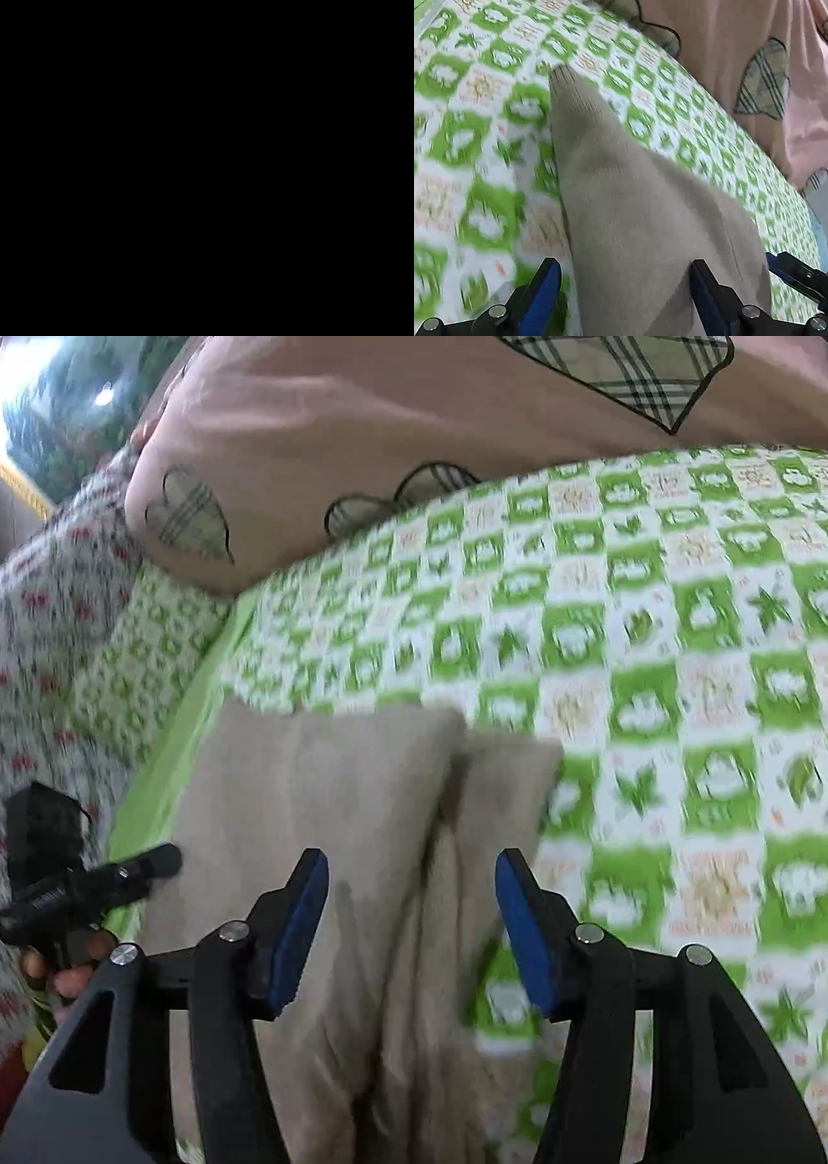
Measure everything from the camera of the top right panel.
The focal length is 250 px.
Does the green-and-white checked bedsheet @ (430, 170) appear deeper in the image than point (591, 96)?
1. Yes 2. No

2. No

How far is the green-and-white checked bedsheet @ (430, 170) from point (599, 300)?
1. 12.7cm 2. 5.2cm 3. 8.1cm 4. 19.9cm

1. 12.7cm

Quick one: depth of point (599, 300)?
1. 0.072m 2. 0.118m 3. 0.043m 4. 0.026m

2. 0.118m

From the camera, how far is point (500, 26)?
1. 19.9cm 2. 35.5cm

1. 19.9cm

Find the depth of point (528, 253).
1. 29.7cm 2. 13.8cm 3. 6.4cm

2. 13.8cm

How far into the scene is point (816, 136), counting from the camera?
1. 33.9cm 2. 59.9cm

2. 59.9cm

